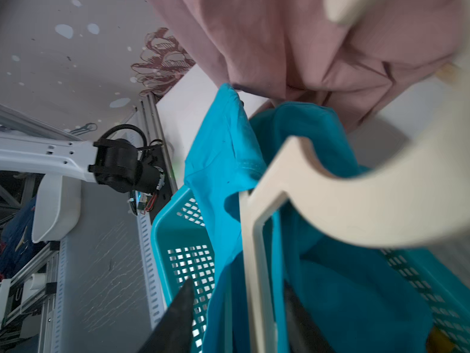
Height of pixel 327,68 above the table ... 8.5 centimeters
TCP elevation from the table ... 23.0 centimeters
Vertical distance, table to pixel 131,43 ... 12.1 centimeters
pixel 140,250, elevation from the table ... 0.0 centimeters
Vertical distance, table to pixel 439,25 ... 6.0 centimeters
